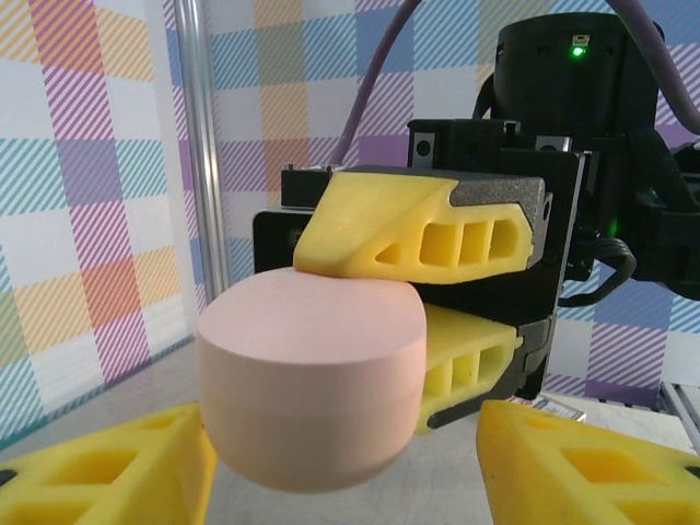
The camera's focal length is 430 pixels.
- the point at (280, 463) camera depth: 6.7 cm.
- the point at (547, 213) or the point at (147, 280) farther away: The point at (147, 280).
- the point at (147, 280) distance from the point at (477, 46): 61.2 cm.
- depth to the point at (279, 405): 6.4 cm.
- camera depth of the point at (615, 299): 58.3 cm.
- the point at (426, 116) depth (from camera): 62.9 cm.
- the point at (477, 46) range from camera: 58.0 cm.
